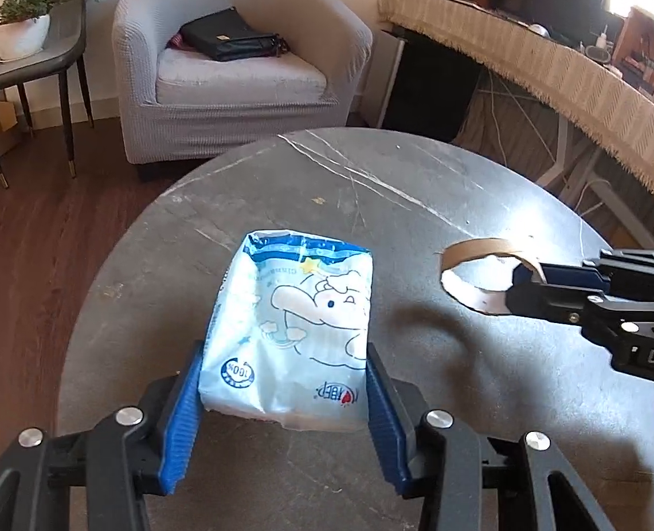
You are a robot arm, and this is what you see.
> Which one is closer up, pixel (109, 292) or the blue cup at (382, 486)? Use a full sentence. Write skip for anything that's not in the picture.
skip
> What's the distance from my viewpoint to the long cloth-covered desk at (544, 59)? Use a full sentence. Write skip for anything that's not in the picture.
The long cloth-covered desk at (544, 59) is at a depth of 71.6 cm.
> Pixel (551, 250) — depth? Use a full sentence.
The camera sees pixel (551, 250) at a depth of 26.2 cm.
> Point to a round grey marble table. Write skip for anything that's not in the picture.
(400, 202)
